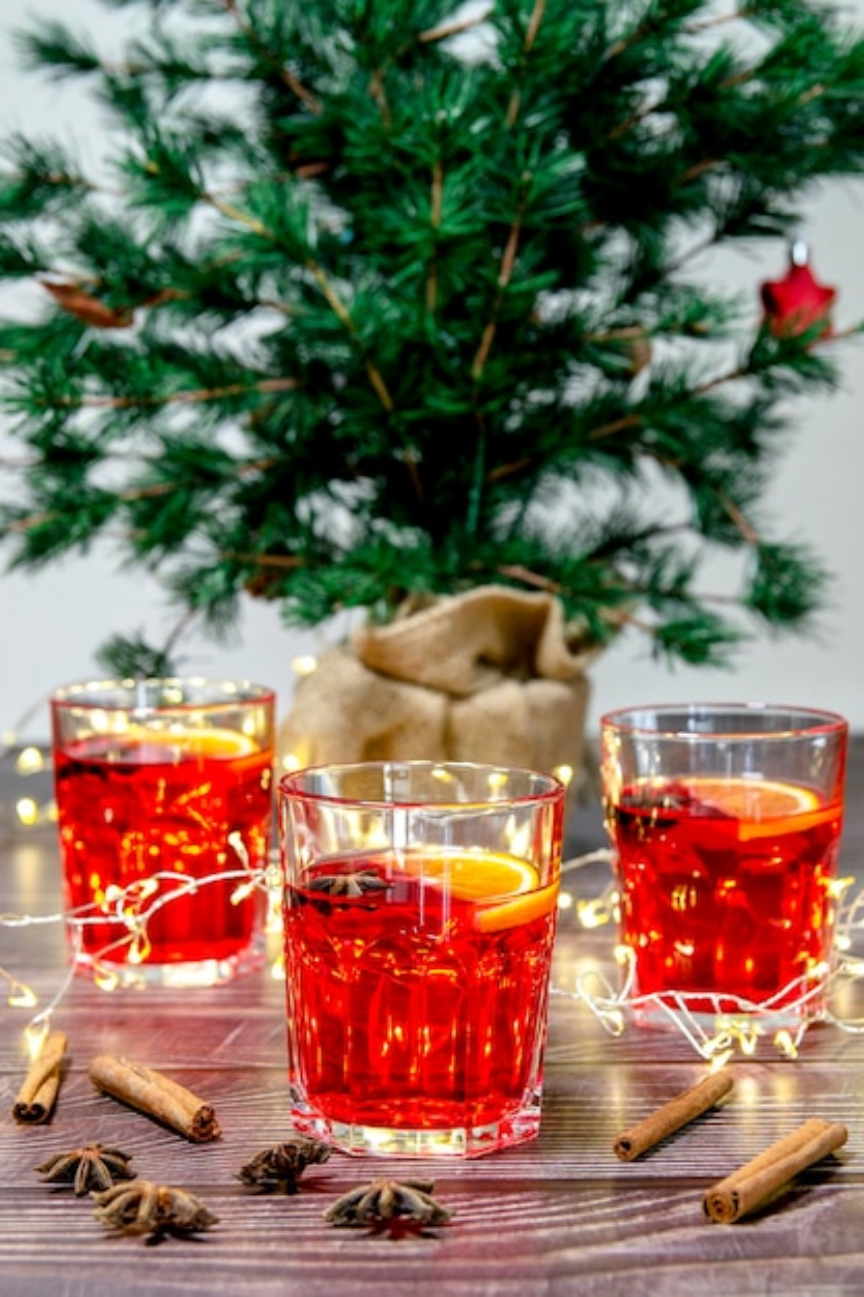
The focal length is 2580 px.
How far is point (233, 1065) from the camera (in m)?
0.89
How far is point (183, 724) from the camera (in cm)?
100.2
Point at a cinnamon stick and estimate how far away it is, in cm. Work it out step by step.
Pixel: (771, 1169)
Edge pixels: (707, 1215), (840, 1123)
Size in pixels = √((840 - 707)² + (1215 - 1123)²) = 162 px
True size ≈ 4.7 cm
Depth = focal length · true size / size in pixels = 2580 · 4.7 / 162 = 74.9 cm
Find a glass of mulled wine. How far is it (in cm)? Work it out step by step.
Pixel: (417, 952)
Edge pixels: (413, 1150), (421, 761)
Size in pixels = √((421 - 413)² + (1150 - 761)²) = 389 px
True size ≈ 12.2 cm
Depth = focal length · true size / size in pixels = 2580 · 12.2 / 389 = 80.9 cm
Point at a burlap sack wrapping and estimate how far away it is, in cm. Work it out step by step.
Pixel: (450, 686)
Edge pixels: (289, 715), (587, 661)
Size in pixels = √((587 - 289)² + (715 - 661)²) = 303 px
True size ≈ 13.7 cm
Depth = focal length · true size / size in pixels = 2580 · 13.7 / 303 = 116.7 cm
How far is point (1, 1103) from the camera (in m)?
0.85
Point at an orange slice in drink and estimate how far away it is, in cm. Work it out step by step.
Pixel: (490, 885)
Edge pixels: (407, 858), (554, 908)
Size in pixels = √((554 - 407)² + (908 - 858)²) = 155 px
True size ≈ 4.9 cm
Depth = focal length · true size / size in pixels = 2580 · 4.9 / 155 = 81.6 cm
